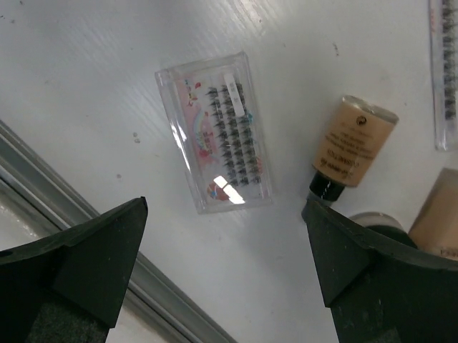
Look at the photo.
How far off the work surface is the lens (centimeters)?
about 20.4cm
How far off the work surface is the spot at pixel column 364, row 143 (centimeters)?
about 3.4cm
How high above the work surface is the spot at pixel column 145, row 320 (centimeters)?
about 0.0cm
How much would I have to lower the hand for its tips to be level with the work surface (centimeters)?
about 7.7cm
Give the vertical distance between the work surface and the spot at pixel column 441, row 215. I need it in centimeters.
about 1.9cm
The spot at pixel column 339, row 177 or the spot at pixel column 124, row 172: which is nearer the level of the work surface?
the spot at pixel column 124, row 172
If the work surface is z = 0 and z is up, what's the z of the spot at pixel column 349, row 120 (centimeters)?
about 2.8cm
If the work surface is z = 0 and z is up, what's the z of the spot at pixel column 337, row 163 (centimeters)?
about 3.2cm
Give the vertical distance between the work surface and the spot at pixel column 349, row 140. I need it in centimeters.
about 3.2cm
